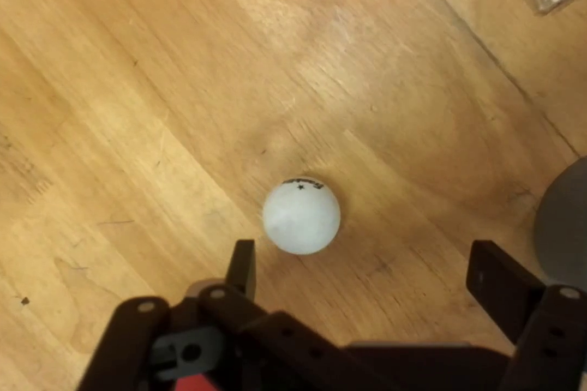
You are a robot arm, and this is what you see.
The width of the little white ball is 3.9 cm.
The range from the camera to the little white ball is 19.0 cm.
